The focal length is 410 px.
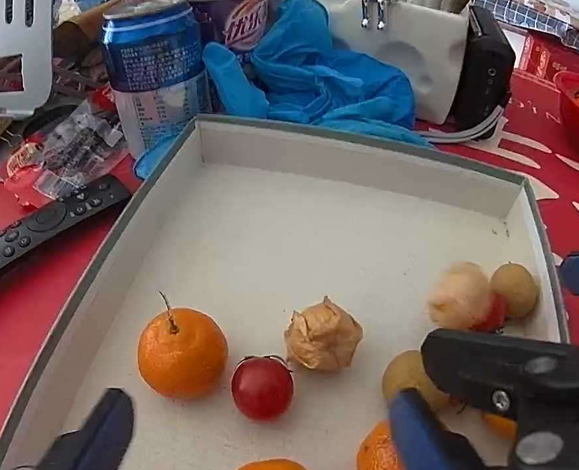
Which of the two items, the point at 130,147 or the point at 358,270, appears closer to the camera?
the point at 358,270

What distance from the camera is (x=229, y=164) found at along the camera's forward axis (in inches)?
10.14

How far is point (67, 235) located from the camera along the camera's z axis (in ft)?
0.70

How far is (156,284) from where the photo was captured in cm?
19.3

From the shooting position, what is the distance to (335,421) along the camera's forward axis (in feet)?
0.48

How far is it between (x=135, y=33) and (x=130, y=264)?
0.435 ft

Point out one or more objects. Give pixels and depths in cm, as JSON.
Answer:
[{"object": "shallow white box", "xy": [336, 208], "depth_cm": 23.4}, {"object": "purple cup", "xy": [231, 4], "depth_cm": 23.7}, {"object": "white holder", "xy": [410, 44], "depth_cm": 27.1}, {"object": "husked physalis", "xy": [324, 334], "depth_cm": 14.5}, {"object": "cherry tomato", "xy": [261, 388], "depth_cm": 13.6}, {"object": "blue can", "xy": [153, 63], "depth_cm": 21.2}]

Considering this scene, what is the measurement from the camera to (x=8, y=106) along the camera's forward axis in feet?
0.81

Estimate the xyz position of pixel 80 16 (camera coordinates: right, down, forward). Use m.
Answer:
(-0.175, -0.199, 0.282)

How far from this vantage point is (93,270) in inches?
6.33

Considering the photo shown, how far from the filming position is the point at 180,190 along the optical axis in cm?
23.4

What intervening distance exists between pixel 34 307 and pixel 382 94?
26.2cm

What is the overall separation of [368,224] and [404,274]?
3.8cm

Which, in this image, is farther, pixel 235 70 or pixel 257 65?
pixel 257 65

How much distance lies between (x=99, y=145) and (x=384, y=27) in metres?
0.23

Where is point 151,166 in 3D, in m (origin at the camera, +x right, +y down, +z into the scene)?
(-0.081, -0.043, 0.229)

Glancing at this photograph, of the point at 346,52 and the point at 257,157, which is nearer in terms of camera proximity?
the point at 257,157

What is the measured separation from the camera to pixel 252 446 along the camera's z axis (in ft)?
0.46
